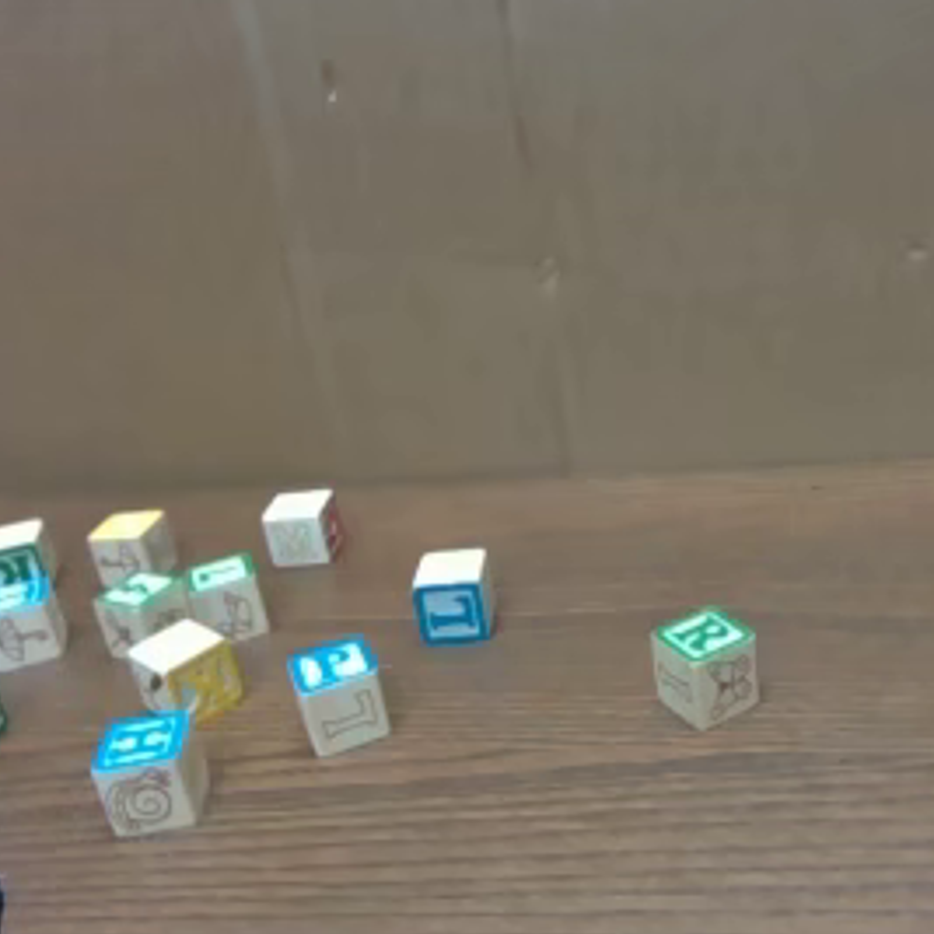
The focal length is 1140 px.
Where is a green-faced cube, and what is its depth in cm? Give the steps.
Location: (704, 645)
Edges: (685, 616), (730, 718)
Size in the image = sqrt((730 - 685)**2 + (718 - 616)**2) = 111 px
Physical size ~ 4.2 cm
Depth = focal length * physical size / size in the image = 1140 * 4.2 / 111 = 43.1 cm
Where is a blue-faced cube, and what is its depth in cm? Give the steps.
Location: (152, 778)
Edges: (140, 719), (160, 829)
Size in the image = sqrt((160 - 140)**2 + (829 - 719)**2) = 112 px
Physical size ~ 4.0 cm
Depth = focal length * physical size / size in the image = 1140 * 4.0 / 112 = 40.7 cm
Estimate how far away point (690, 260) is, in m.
0.589
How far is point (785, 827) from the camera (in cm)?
37.1
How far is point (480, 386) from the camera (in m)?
0.645
